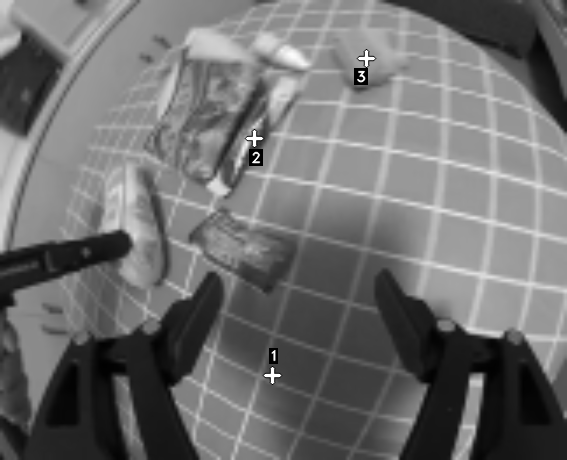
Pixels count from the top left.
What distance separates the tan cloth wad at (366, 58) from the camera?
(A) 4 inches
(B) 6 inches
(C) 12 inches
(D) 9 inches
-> (B) 6 inches
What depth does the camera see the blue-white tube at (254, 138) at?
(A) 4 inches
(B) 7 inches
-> (B) 7 inches
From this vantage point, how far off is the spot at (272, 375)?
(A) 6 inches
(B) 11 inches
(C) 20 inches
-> (A) 6 inches
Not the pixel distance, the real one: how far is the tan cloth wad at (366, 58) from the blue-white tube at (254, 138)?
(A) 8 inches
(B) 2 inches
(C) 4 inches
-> (C) 4 inches
